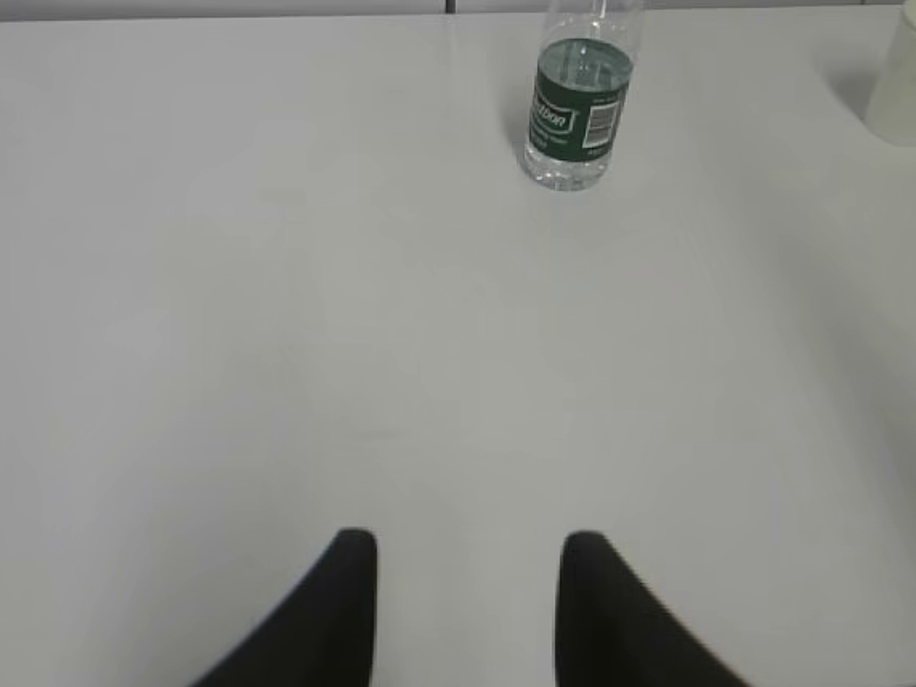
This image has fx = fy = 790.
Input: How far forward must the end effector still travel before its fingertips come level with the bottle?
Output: About 0.336 meters
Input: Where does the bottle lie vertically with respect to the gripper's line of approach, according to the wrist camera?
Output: Up by 0.079 meters
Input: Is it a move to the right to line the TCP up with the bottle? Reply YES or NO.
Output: YES
